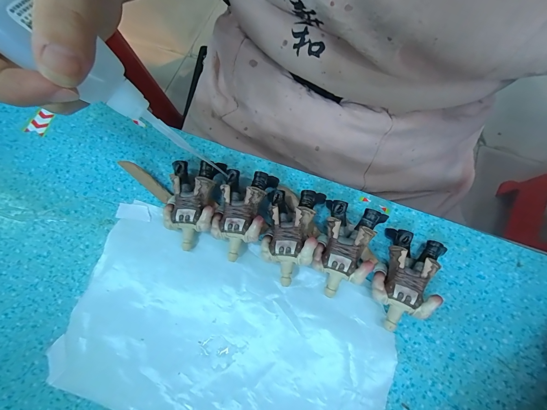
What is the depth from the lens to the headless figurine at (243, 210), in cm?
18.7
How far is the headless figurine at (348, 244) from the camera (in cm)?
17.7
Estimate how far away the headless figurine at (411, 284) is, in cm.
17.2
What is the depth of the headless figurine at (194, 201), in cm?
19.0
